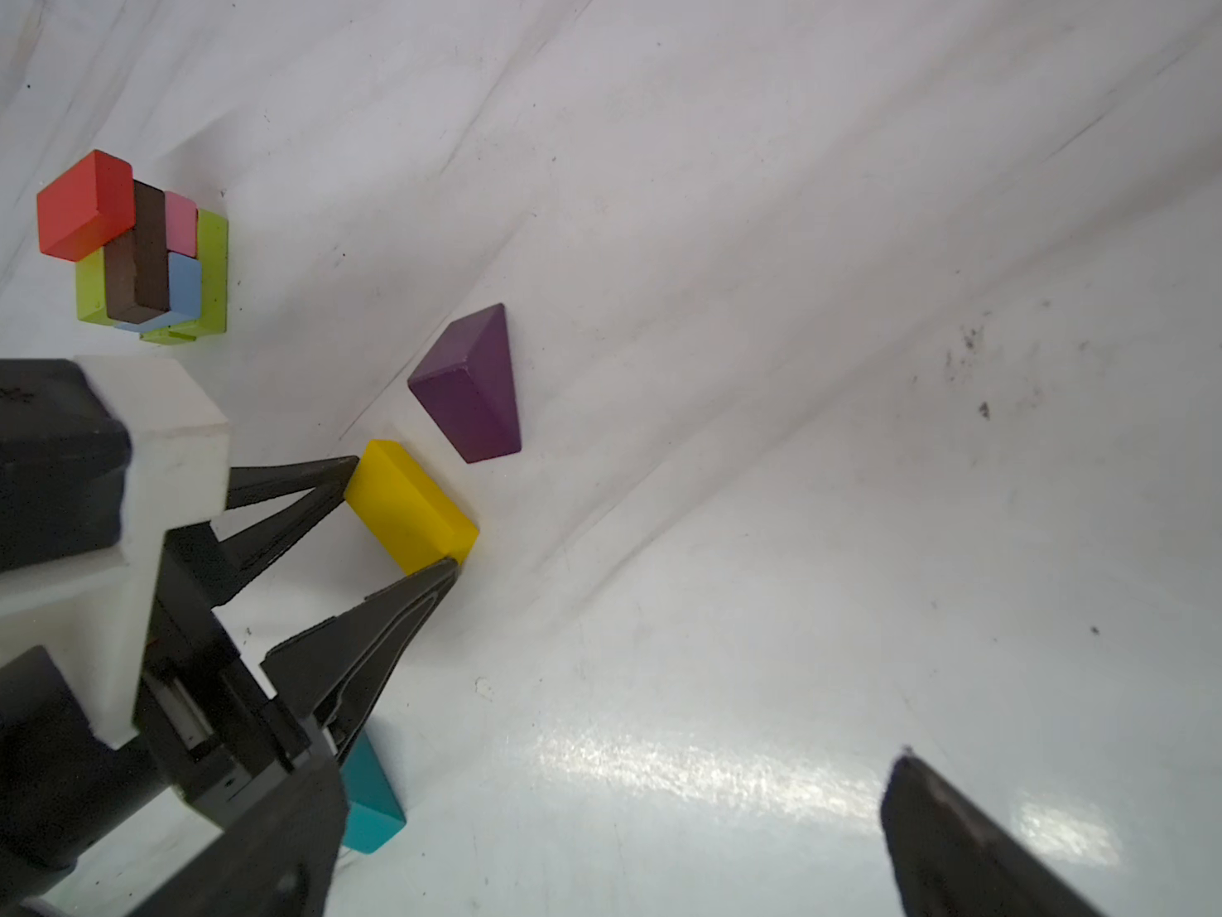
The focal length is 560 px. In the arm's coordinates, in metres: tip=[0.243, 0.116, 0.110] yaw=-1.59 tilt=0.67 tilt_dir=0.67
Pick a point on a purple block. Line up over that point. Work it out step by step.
Purple block: pixel (460, 381)
Where the gripper would land: (740, 644)
Error right in the picture ≈ -0.094 m
Error up in the picture ≈ 0.085 m
Picture right, in the arm's axes = (cos(yaw), sin(yaw)) = (cos(-1.59), sin(-1.59)) = (-0.019, -1.000)
Picture up, in the arm's axes = (-sin(yaw), cos(yaw)) = (1.000, -0.019)
Move = error right × picture right + error up × picture up = -0.094 × (-0.019, -1.000) + 0.085 × (1.000, -0.019) = (0.087, 0.092) m
New position = tip + move = (0.243, 0.116) + (0.087, 0.092) = (0.330, 0.208) m
Length of the move = √(0.087² + 0.092²) = 0.127 m
Lined up to begin with (within 0.02 m)? 0.127 ≥ 0.02, so no
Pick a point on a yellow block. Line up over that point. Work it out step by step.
Yellow block: pixel (400, 502)
Where the gripper would land: (740, 644)
Error right in the picture ≈ -0.138 m
Error up in the picture ≈ 0.043 m
Picture right, in the arm's axes = (cos(yaw), sin(yaw)) = (cos(-1.59), sin(-1.59)) = (-0.019, -1.000)
Picture up, in the arm's axes = (-sin(yaw), cos(yaw)) = (1.000, -0.019)
Move = error right × picture right + error up × picture up = -0.138 × (-0.019, -1.000) + 0.043 × (1.000, -0.019) = (0.046, 0.137) m
New position = tip + move = (0.243, 0.116) + (0.046, 0.137) = (0.289, 0.253) m
Length of the move = √(0.046² + 0.137²) = 0.145 m
Lined up to begin with (within 0.02 m)? 0.145 ≥ 0.02, so no
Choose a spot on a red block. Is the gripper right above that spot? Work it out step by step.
Red block: pixel (85, 205)
Where the gripper would land: (740, 644)
Error right in the picture ≈ -0.292 m
Error up in the picture ≈ 0.175 m
Picture right, in the arm's axes = (cos(yaw), sin(yaw)) = (cos(-1.59), sin(-1.59)) = (-0.019, -1.000)
Picture up, in the arm's axes = (-sin(yaw), cos(yaw)) = (1.000, -0.019)
Move = error right × picture right + error up × picture up = -0.292 × (-0.019, -1.000) + 0.175 × (1.000, -0.019) = (0.181, 0.289) m
New position = tip + move = (0.243, 0.116) + (0.181, 0.289) = (0.424, 0.405) m
Length of the move = √(0.181² + 0.289²) = 0.341 m
Lined up (within 0.02 m)? 0.341 ≥ 0.02, so no
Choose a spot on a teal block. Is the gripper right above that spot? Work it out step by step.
Teal block: pixel (377, 819)
Where the gripper would land: (740, 644)
Error right in the picture ≈ -0.157 m
Error up in the picture ≈ -0.086 m
Picture right, in the arm's axes = (cos(yaw), sin(yaw)) = (cos(-1.59), sin(-1.59)) = (-0.019, -1.000)
Picture up, in the arm's axes = (-sin(yaw), cos(yaw)) = (1.000, -0.019)
Move = error right × picture right + error up × picture up = -0.157 × (-0.019, -1.000) + (-0.086) × (1.000, -0.019) = (-0.083, 0.159) m
New position = tip + move = (0.243, 0.116) + (-0.083, 0.159) = (0.160, 0.275) m
Length of the move = √((-0.083)² + 0.159²) = 0.179 m
Lined up (within 0.02 m)? 0.179 ≥ 0.02, so no
